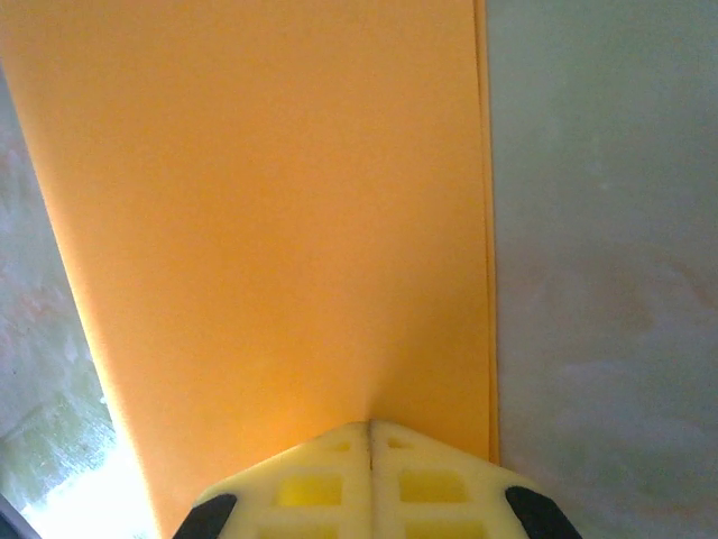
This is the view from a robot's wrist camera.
The spot at pixel <91, 389> has a depth from the camera of 16.6 cm.
From the spot at pixel <264, 243> to the spot at pixel <236, 455> it is 6.6 cm.
The spot at pixel <136, 276> sits 12.1 cm from the camera.
The distance from the spot at pixel <136, 276> to the spot at pixel <91, 389> is 7.4 cm.
By my estimate, the spot at pixel <692, 357> is 5.9 cm from the camera.
